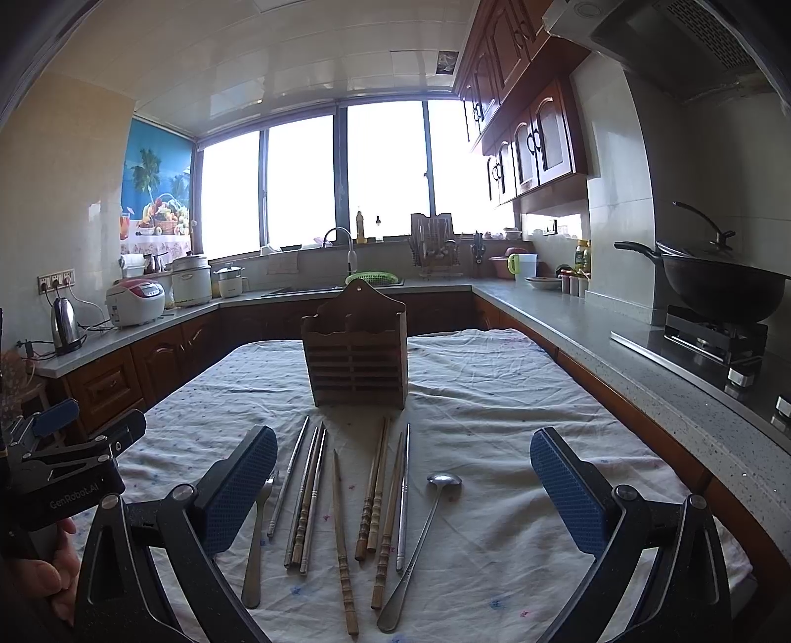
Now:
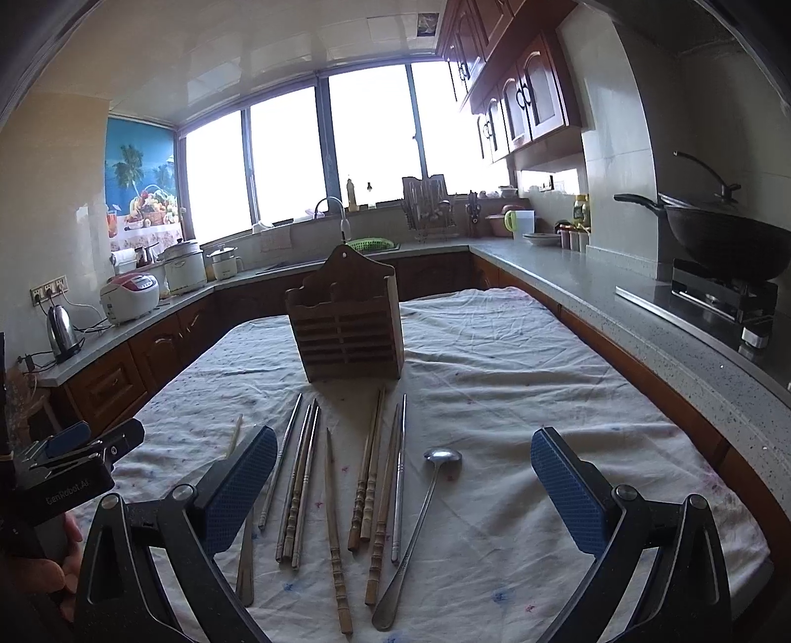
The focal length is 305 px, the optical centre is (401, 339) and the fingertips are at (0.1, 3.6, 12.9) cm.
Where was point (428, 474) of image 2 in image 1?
[430, 495]
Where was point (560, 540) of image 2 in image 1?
[551, 556]
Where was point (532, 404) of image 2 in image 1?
[528, 437]
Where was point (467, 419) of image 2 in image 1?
[467, 448]
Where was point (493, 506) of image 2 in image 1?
[490, 524]
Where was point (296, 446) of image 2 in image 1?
[304, 463]
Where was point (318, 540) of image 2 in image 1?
[326, 549]
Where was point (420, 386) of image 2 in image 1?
[423, 416]
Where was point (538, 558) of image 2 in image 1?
[532, 570]
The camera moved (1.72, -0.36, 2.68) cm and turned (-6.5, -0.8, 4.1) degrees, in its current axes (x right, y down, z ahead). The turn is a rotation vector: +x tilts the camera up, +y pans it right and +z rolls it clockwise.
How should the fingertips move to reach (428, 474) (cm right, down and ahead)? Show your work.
Match in image 1: (430, 495)
Lens distortion: too large to triangulate
Depth ≈ 24.6 cm
Right of the camera ≈ 2.3 cm
Down from the camera ≈ 11.8 cm
From the fingertips = (right, down, depth) - fingertips = (2.3, 11.8, 24.6) - (0.1, 3.6, 12.9) = (2.2, 8.2, 11.7) cm
Between the fingers? no
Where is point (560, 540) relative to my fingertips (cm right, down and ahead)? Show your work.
Match in image 1: (551, 556)
Lens distortion: too large to triangulate
Depth ≈ 15.5 cm
Right of the camera ≈ 11.0 cm
Down from the camera ≈ 14.0 cm
From the fingertips = (right, down, depth) - fingertips = (11.0, 14.0, 15.5) - (0.1, 3.6, 12.9) = (10.9, 10.4, 2.6) cm
Between the fingers? no
